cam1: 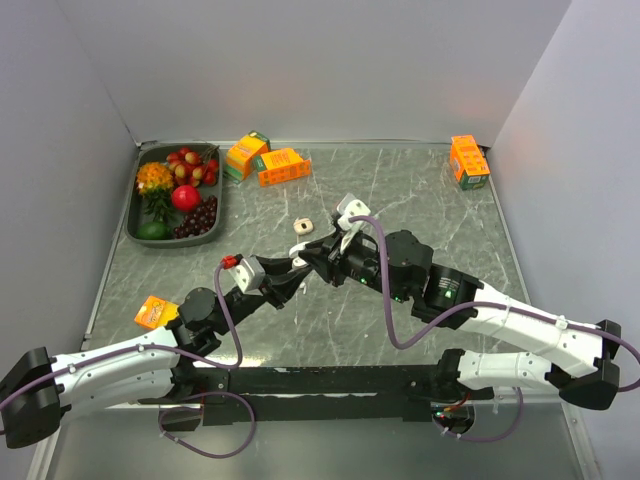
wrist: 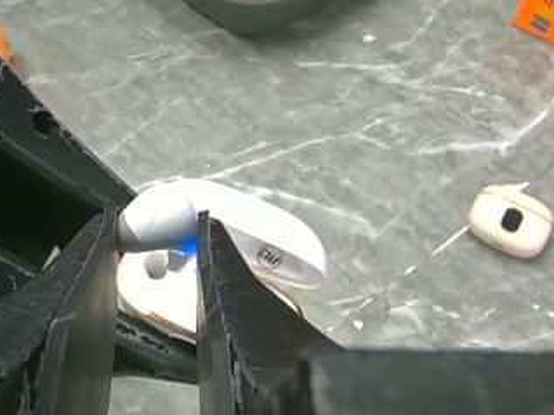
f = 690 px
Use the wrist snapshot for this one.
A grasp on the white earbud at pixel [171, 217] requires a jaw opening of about 1.7cm.
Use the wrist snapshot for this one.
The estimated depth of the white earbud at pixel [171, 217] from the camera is 14.3cm.
